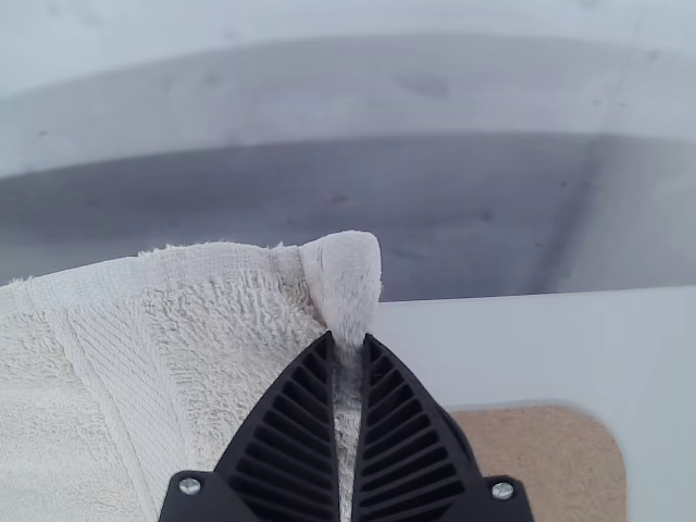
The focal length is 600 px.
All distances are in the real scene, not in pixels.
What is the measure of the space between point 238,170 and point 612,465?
500 mm

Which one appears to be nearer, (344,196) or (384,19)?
(384,19)

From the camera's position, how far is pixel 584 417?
0.259m

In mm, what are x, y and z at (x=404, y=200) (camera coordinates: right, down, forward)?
(54, -84, 677)

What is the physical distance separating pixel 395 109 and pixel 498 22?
5.68 inches

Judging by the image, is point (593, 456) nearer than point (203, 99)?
Yes

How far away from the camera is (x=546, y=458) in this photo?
253 mm

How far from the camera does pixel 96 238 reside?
0.754 metres

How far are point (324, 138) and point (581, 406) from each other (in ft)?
1.311

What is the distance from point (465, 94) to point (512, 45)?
0.251ft

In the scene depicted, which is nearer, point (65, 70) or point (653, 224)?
point (65, 70)

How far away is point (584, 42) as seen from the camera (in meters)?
0.436

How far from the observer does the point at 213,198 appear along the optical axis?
0.674 meters

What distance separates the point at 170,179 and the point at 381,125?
0.249 m

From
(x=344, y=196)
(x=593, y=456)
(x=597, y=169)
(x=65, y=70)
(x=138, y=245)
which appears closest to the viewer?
(x=593, y=456)

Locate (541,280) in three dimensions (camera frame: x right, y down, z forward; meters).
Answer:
(0.274, 0.009, 0.855)

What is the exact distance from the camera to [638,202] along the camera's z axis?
66.3 centimetres

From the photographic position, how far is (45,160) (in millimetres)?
595

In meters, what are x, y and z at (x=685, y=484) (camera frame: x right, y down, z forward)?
(0.165, 0.105, 0.237)

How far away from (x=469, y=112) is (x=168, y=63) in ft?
0.922

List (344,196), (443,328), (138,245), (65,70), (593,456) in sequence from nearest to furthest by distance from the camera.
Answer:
(593,456), (443,328), (65,70), (344,196), (138,245)

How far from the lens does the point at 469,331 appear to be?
28.6 cm

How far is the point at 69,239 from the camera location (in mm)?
756
